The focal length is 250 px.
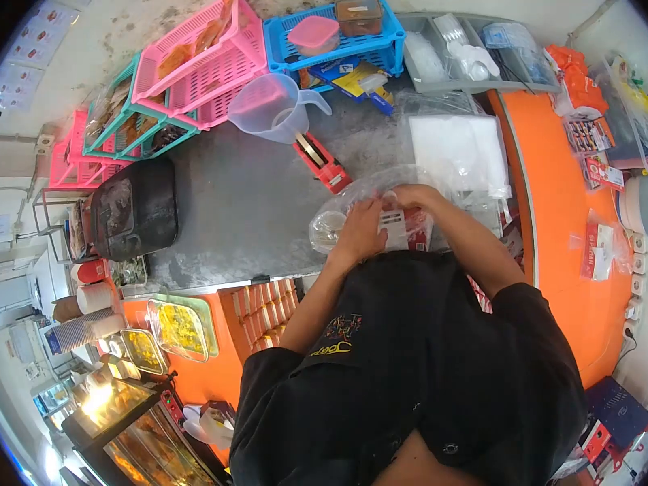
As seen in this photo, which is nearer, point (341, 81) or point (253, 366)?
point (253, 366)

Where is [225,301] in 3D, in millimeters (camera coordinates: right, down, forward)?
(-329, 192, 765)

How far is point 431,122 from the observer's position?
54.6cm

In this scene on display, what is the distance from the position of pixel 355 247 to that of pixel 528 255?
1.806 ft

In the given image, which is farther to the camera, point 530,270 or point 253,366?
point 530,270

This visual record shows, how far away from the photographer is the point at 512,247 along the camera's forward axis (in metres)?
0.810

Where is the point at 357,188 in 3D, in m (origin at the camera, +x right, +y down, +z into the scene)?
(0.072, -0.117, 0.524)

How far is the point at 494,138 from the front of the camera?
1.612 ft

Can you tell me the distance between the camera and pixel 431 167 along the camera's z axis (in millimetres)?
558

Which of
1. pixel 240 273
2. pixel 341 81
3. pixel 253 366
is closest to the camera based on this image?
pixel 253 366

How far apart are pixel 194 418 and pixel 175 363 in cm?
28.4

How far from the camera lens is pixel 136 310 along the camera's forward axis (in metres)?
0.859

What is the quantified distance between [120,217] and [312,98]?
0.958m

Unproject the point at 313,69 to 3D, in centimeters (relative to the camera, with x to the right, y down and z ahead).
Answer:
(-3.3, -46.9, 55.5)

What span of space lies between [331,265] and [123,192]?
94.0 cm

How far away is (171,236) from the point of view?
0.760 meters

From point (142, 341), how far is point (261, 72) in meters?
1.204

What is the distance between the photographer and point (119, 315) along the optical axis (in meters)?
0.904

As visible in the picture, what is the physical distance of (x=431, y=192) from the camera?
0.440 metres

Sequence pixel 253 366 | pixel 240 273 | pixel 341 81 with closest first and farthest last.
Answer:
1. pixel 253 366
2. pixel 341 81
3. pixel 240 273

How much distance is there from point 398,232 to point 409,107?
343 mm

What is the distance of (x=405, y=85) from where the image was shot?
0.544 metres
